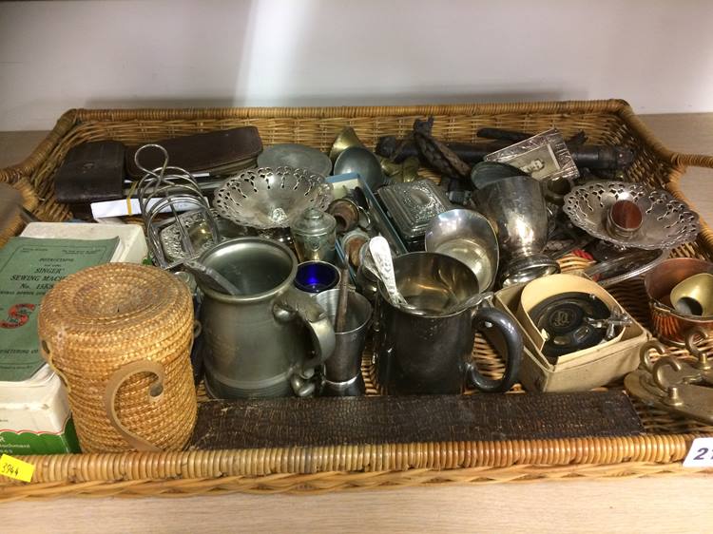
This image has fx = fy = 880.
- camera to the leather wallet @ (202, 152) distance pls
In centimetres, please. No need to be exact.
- ~91 cm
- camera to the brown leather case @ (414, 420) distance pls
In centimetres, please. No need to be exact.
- ~65 cm
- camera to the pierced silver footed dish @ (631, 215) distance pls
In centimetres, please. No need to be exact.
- ~82 cm
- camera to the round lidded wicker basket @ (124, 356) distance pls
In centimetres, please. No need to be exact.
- ~56 cm
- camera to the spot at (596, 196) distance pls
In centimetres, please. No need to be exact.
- ~87 cm
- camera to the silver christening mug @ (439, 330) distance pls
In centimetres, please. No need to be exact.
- ~65 cm
